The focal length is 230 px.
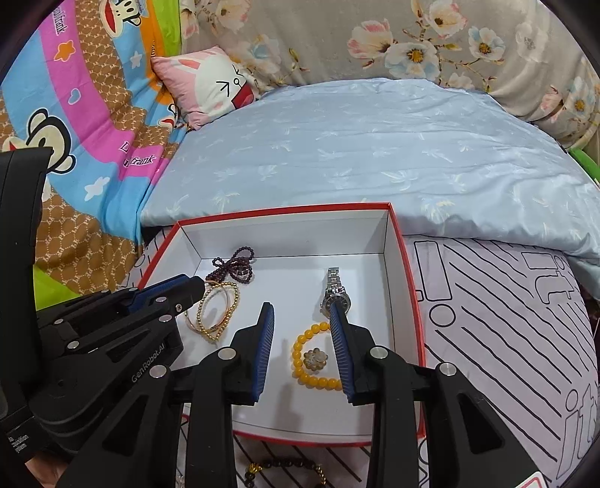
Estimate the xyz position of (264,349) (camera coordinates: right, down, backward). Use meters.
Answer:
(-0.015, 0.040, -0.089)

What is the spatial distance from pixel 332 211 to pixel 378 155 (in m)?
0.178

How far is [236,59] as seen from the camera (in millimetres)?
705

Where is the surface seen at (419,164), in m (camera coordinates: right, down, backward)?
(0.169, -0.125, -0.284)

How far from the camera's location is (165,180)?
0.397 m

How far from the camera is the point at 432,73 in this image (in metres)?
0.603

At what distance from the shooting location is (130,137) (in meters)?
0.404

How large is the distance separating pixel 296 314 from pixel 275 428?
0.105m

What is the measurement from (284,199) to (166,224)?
0.205 m

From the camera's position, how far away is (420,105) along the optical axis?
0.508 meters

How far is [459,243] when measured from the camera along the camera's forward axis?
22.3 cm

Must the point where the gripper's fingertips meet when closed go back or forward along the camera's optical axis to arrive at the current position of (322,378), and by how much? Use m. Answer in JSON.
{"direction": "forward", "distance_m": 0.031}

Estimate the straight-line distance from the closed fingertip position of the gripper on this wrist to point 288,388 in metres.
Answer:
0.079

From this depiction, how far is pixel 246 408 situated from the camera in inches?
6.04

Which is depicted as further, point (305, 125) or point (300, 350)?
point (305, 125)

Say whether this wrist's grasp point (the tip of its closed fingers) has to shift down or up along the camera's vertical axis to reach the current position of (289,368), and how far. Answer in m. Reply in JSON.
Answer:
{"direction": "down", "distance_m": 0.058}

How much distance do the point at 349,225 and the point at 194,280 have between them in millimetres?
145

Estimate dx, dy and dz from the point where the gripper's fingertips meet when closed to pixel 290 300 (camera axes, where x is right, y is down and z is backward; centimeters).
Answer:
(-1.1, 0.9, -9.0)

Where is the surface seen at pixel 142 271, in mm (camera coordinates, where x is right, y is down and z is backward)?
(-235, 29, -285)

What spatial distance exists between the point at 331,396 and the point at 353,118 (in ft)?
1.712

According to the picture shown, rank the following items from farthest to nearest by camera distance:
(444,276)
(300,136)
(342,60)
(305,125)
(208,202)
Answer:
1. (342,60)
2. (305,125)
3. (300,136)
4. (208,202)
5. (444,276)

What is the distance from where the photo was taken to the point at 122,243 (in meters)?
0.321

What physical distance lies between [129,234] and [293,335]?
0.334 meters

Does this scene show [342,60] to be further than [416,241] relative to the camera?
Yes

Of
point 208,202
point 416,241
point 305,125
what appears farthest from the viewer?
point 305,125

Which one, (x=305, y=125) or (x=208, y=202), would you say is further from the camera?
(x=305, y=125)

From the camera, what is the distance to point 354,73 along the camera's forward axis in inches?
27.68
